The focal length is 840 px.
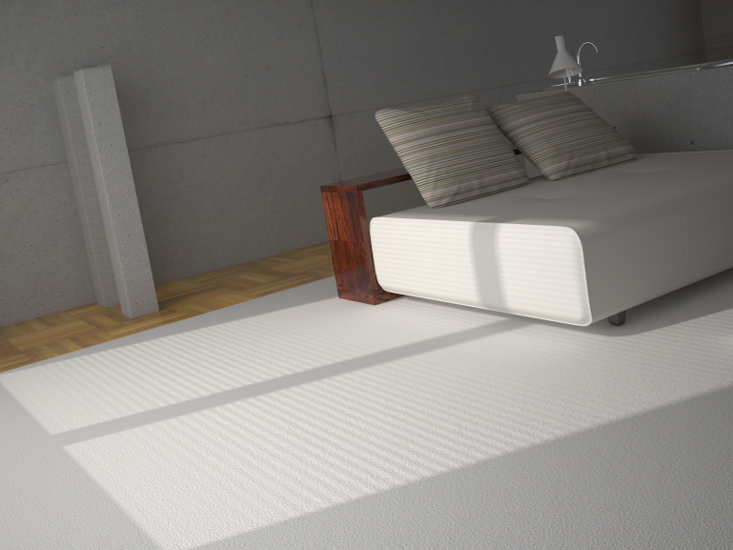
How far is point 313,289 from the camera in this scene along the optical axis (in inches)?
223

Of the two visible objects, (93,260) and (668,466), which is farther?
(93,260)

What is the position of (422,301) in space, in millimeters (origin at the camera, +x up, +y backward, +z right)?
(-151, -4882, 323)

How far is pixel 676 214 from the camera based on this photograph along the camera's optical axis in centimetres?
392

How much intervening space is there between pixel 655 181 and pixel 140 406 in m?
2.85

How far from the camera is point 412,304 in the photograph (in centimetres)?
485

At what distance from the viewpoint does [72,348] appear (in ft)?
16.7

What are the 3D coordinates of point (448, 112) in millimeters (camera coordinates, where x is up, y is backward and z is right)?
(975, -5035, 493)

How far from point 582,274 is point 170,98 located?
13.6 ft

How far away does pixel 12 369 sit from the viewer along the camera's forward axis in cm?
482

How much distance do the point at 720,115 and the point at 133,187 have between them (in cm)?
408

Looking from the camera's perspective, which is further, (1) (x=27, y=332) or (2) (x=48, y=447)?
(1) (x=27, y=332)

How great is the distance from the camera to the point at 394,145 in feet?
16.2

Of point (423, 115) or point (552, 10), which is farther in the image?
point (552, 10)

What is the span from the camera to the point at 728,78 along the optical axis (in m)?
5.79

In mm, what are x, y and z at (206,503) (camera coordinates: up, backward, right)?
(-736, -2759, -518)

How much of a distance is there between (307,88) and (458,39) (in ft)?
5.91

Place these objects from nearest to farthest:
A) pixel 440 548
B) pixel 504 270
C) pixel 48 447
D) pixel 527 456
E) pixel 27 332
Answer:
pixel 440 548 → pixel 527 456 → pixel 48 447 → pixel 504 270 → pixel 27 332

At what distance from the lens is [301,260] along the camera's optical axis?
678 centimetres

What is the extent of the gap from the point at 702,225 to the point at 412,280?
58.9 inches

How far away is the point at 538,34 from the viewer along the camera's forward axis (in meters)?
8.76

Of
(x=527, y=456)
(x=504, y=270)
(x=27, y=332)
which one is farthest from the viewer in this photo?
(x=27, y=332)

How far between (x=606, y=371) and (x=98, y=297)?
410cm
